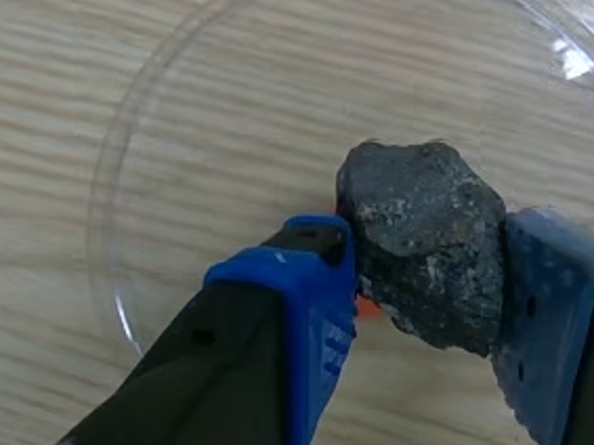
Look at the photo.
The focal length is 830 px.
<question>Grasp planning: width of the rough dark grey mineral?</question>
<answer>24 mm</answer>
